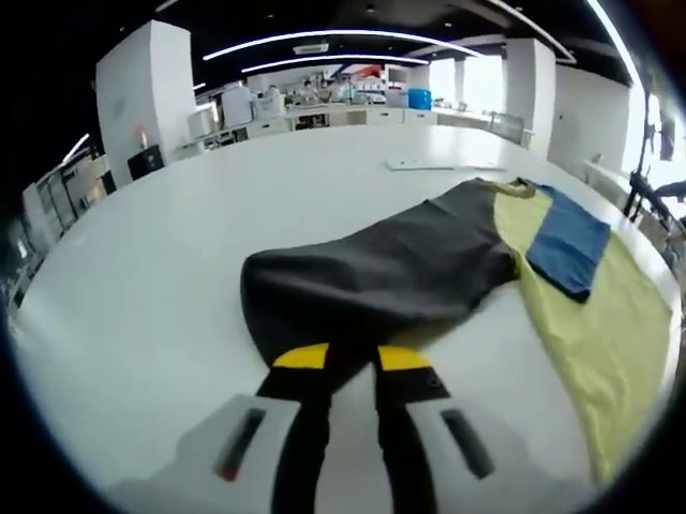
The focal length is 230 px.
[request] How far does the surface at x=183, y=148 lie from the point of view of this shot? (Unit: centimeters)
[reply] I'd estimate 177.8 centimeters.
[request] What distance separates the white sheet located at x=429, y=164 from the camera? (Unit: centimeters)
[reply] About 39.2 centimeters.
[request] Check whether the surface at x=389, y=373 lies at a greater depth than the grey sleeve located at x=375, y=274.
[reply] no
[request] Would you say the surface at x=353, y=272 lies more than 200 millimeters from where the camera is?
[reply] no
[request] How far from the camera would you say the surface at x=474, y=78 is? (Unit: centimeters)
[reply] Roughly 384.6 centimeters.
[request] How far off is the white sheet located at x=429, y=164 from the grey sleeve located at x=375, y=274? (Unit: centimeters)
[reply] Looks like 32.1 centimeters.
